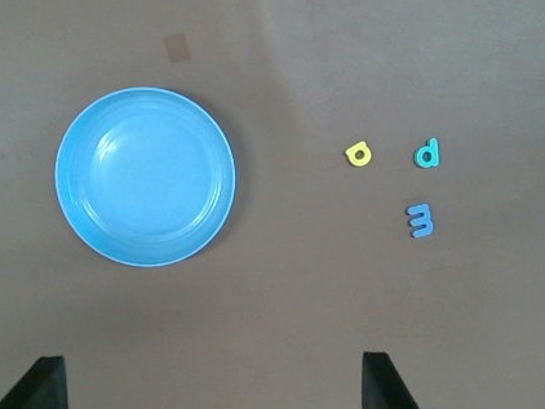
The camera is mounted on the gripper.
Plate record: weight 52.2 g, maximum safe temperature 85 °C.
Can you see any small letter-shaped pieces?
Yes, a few.
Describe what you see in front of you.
A round, shiny blue plate sits on the left of a plain grey-brown surface. To the right are three small letter-shaped pieces, one yellow, one teal and one blue. Two dark gripper fingers show at the bottom edge.
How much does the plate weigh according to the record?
52.2 g
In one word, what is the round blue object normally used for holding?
Food
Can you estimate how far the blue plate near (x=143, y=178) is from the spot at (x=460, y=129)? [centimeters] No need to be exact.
36 centimetres
